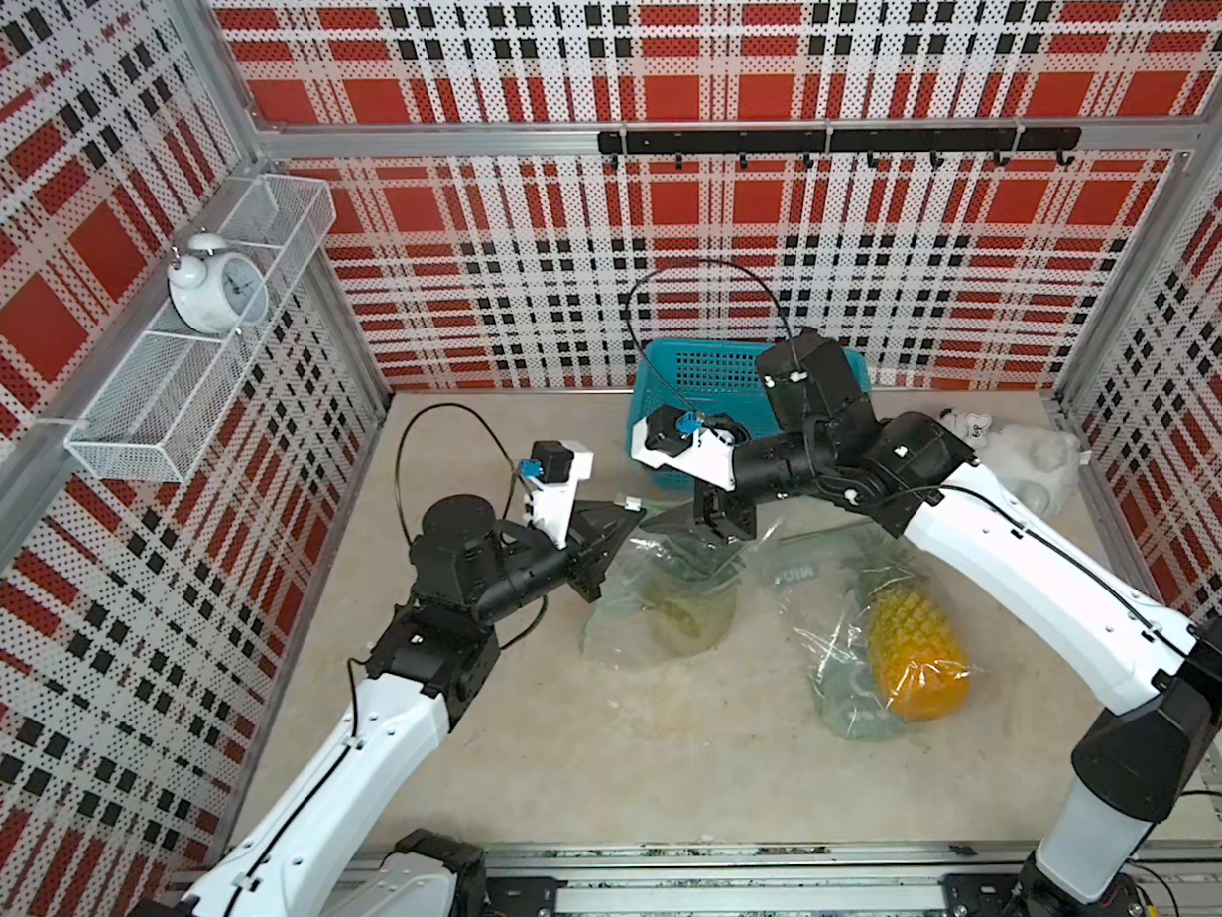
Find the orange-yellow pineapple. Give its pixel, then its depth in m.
(921, 653), 0.826 m
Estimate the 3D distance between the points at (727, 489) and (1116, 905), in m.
0.610
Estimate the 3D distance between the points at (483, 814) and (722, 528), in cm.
47.2
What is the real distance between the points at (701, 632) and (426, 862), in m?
0.355
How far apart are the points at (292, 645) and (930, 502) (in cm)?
89.7
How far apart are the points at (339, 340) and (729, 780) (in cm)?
86.2
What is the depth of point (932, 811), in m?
0.824
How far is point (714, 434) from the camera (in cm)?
58.0
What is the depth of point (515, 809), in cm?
81.9
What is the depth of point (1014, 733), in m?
0.877
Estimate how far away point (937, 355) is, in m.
1.244
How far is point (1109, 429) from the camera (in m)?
1.173
